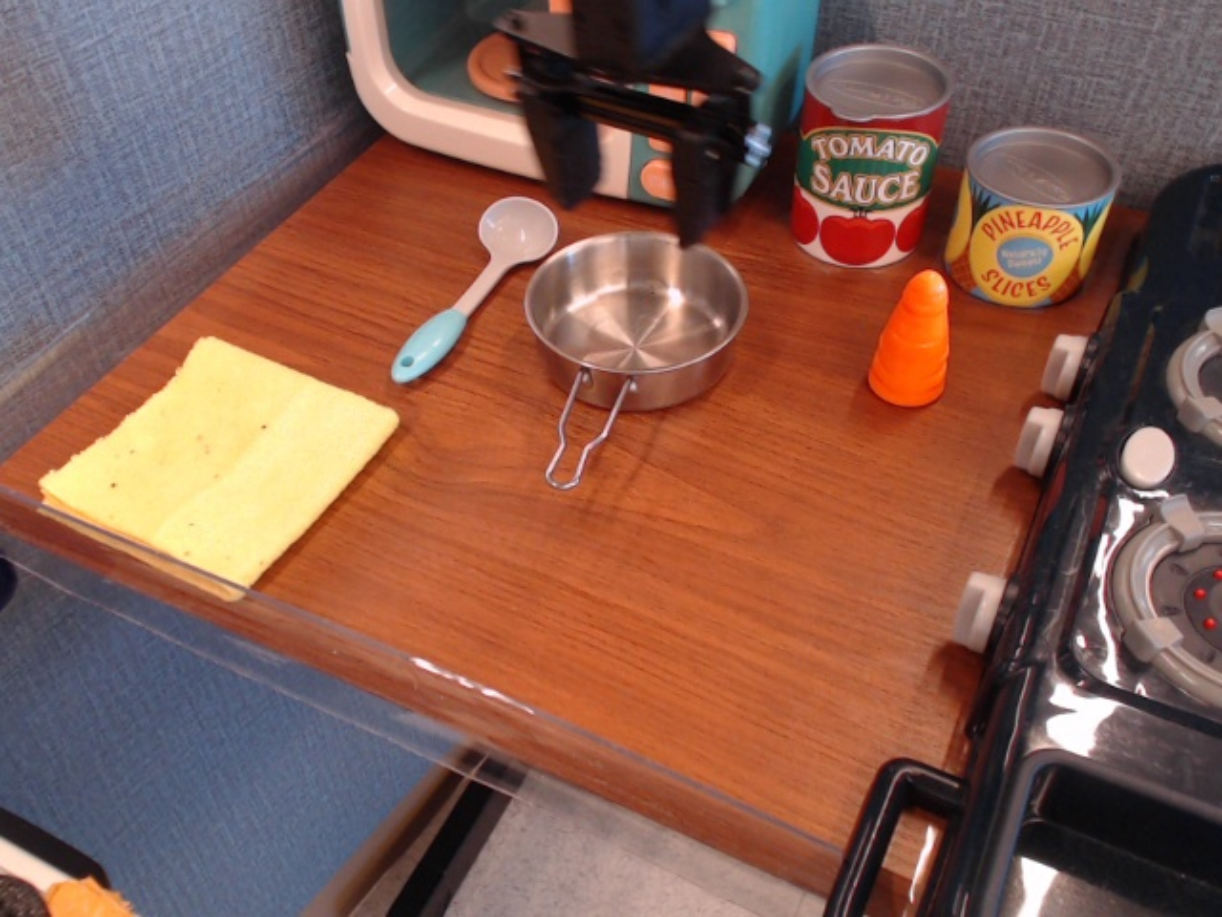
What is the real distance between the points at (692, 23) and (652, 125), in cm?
3.5
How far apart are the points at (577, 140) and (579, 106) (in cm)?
2.1
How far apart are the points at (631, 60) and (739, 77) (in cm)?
3.5
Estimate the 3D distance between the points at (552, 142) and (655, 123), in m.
0.042
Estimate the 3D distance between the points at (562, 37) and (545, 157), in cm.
4.5
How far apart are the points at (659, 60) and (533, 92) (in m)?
0.050
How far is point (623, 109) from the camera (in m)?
0.393
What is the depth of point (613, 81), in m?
0.374
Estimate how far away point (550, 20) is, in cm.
39.8
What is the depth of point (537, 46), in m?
0.391
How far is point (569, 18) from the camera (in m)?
0.369
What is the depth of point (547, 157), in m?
0.419
